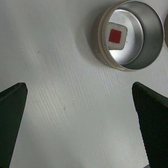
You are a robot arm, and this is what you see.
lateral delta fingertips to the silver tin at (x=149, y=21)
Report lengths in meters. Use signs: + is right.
0.123
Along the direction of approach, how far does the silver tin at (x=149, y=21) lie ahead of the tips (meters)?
0.180
